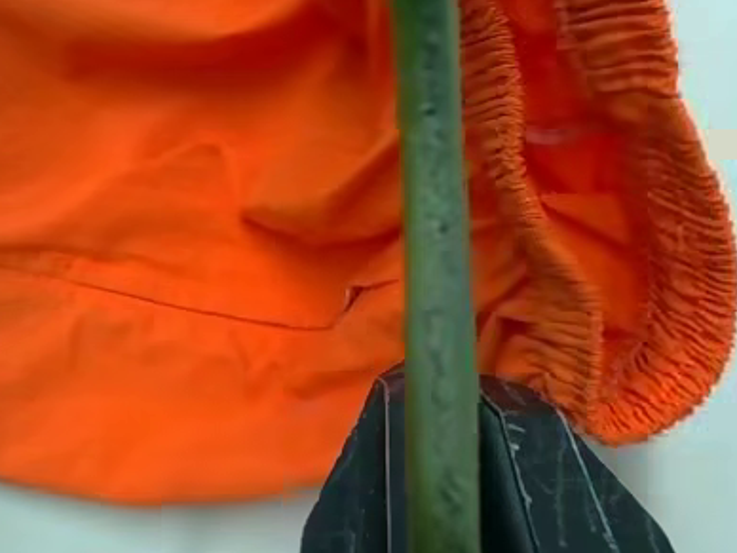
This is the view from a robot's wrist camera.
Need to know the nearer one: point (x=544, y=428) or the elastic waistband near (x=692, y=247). Point (x=544, y=428).
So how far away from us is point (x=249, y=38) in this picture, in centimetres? 25.5 cm.
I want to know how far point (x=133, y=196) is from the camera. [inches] 9.8 in.
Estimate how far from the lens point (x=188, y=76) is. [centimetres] 26.1 cm.
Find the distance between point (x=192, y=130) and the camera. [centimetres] 25.7 cm.
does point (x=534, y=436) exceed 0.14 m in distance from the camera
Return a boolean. False
